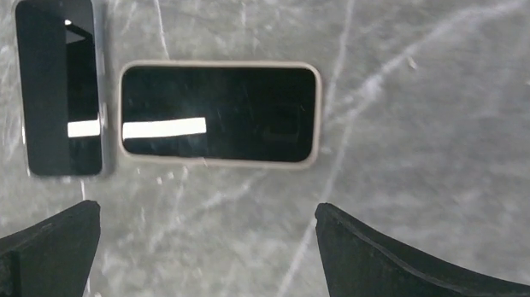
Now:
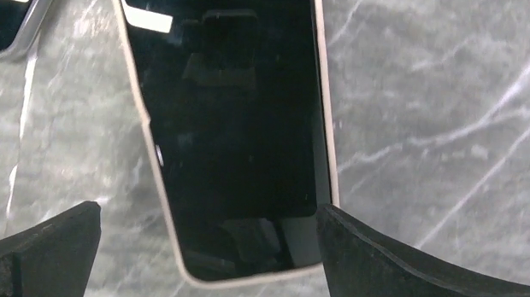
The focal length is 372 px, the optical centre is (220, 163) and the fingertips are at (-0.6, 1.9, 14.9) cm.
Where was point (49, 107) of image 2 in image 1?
[135, 203]
